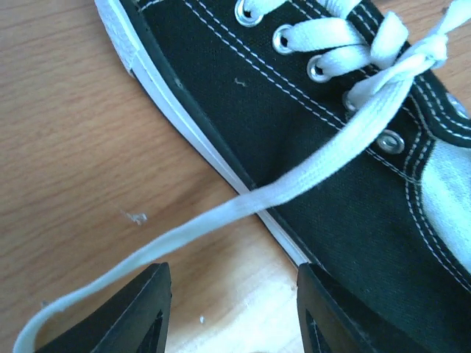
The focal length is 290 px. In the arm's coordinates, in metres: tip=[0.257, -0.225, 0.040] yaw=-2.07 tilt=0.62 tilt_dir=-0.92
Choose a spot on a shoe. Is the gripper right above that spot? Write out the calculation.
Shoe: pixel (307, 101)
Spot straight below the gripper: (215, 266)
Offset right in the image ~ 0.027 m
Offset up in the image ~ 0.064 m
Image right, in the arm's axes = (cos(yaw), sin(yaw)) = (cos(-2.07), sin(-2.07)) = (-0.479, -0.878)
Image up, in the arm's axes = (-sin(yaw), cos(yaw)) = (0.878, -0.479)
Move = offset right * image right + offset up * image up = 0.027 * (-0.479, -0.878) + 0.064 * (0.878, -0.479) = (0.043, -0.054) m
New position = tip + move = (0.257, -0.225) + (0.043, -0.054) = (0.300, -0.279) m
Distance to move = sqrt(0.043**2 + (-0.054)**2) = 0.069 m
Lined up (within 0.02 m)? 0.069 >= 0.02, so no
